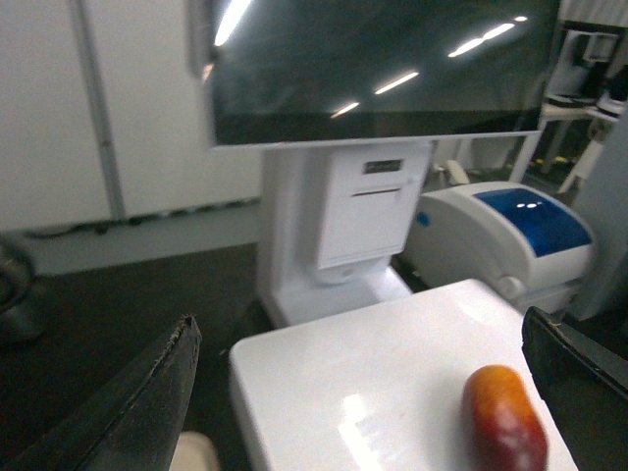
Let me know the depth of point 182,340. 9.0 centimetres or so.
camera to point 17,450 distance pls Roughly 38.2 centimetres from the viewpoint.
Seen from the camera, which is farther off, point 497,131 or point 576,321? Probably point 576,321.
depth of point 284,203 About 44.4 centimetres from the camera.
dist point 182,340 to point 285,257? They're about 39.0 centimetres apart.
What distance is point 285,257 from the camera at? About 48.0 centimetres from the camera.
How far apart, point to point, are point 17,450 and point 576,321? It comes to 76.0 centimetres.
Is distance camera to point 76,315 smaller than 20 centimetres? nope
